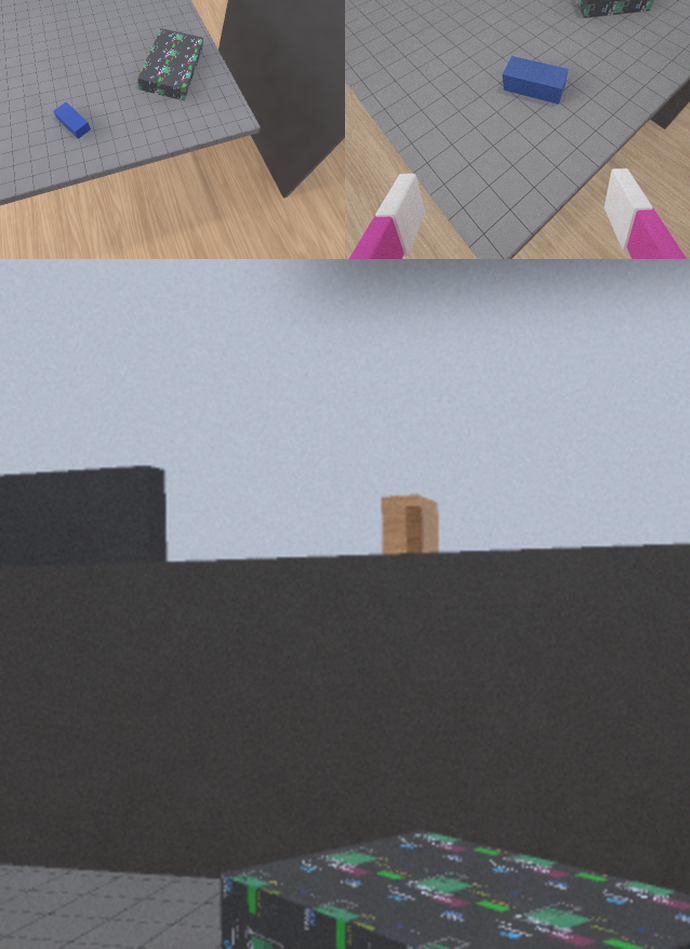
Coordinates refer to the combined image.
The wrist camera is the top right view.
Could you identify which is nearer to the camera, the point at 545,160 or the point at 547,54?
the point at 545,160

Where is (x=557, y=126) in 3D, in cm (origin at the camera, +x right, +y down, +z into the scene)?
(5.6, -0.3, 35.9)

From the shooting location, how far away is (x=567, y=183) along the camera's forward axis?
316mm

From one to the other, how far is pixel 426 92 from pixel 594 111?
0.252 meters

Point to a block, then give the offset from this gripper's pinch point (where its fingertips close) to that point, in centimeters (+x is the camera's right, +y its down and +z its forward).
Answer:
[535,79], offset (2.6, -10.0, 23.1)

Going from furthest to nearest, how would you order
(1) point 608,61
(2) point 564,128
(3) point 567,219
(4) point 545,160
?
(3) point 567,219
(1) point 608,61
(2) point 564,128
(4) point 545,160

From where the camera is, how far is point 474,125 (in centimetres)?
36.3

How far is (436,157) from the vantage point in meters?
0.338

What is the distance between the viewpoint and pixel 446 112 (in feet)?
1.233

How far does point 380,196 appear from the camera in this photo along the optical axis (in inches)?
45.51

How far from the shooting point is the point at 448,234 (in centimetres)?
106.6

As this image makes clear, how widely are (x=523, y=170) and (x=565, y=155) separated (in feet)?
0.193

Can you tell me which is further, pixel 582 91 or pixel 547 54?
pixel 547 54

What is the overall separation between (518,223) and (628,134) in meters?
0.189

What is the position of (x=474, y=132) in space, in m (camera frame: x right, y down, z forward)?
(-0.060, 0.003, 0.357)

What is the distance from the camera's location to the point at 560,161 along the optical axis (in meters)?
0.331

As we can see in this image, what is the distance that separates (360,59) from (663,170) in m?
1.242

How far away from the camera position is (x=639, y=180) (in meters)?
1.170
